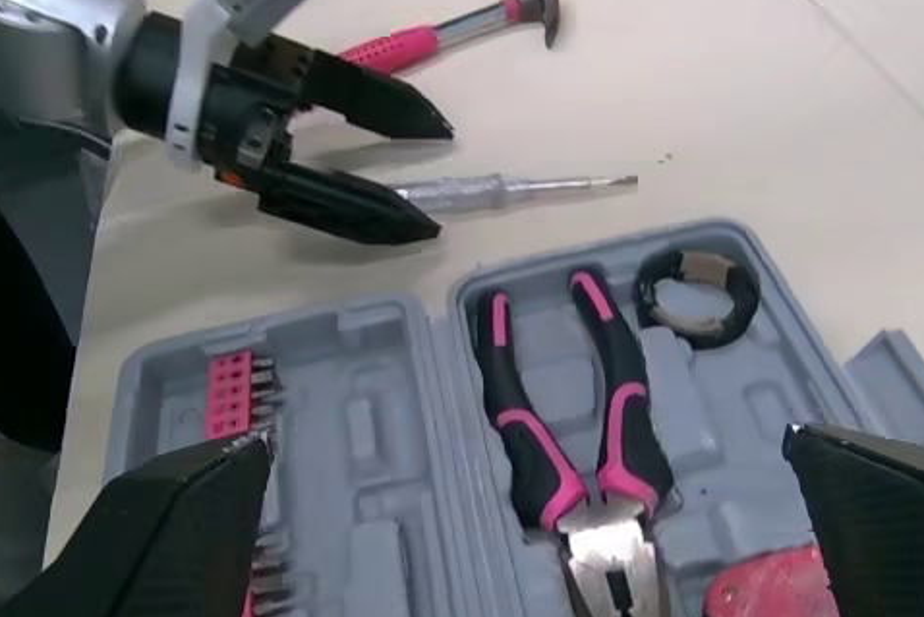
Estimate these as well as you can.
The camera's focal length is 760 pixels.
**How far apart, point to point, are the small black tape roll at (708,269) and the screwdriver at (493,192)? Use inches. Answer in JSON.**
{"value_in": 4.3}

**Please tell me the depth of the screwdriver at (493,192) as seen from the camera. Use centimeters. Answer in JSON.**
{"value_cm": 35.0}

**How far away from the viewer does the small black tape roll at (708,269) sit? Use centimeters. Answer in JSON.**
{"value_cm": 28.6}

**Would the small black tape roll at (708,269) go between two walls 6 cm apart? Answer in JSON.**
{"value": true}

